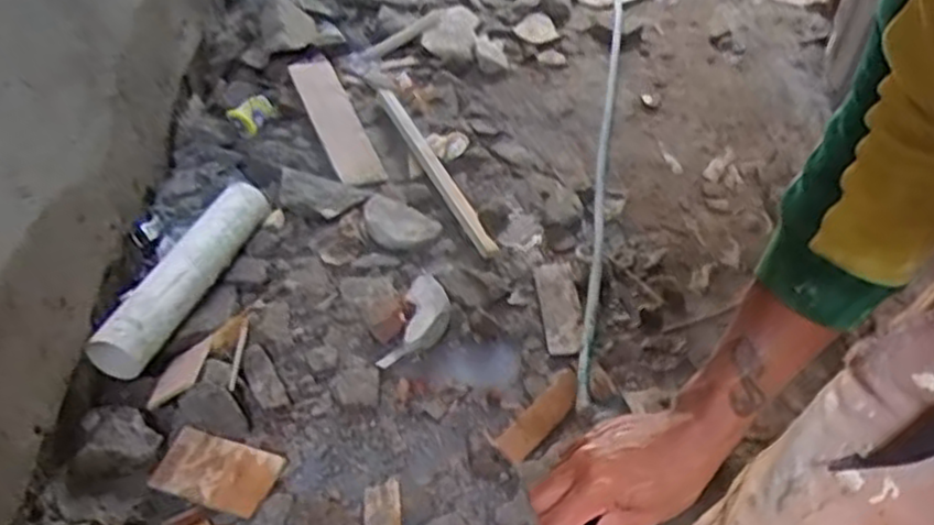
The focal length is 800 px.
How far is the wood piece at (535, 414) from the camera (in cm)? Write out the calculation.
Opposite edges: (576, 379), (501, 455)
Physical size ≈ 17.8 cm
Apparent size = √((576 − 501)² + (455 − 379)²) = 107 px
Depth = focal length × physical size ÷ apparent size = 800 × 17.8 ÷ 107 = 133.1 cm
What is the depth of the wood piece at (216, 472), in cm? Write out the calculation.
Opposite edges: (164, 456), (270, 492)
Physical size ≈ 17.3 cm
Apparent size = √((270 − 164)² + (492 − 456)²) = 112 px
Depth = focal length × physical size ÷ apparent size = 800 × 17.3 ÷ 112 = 123.6 cm
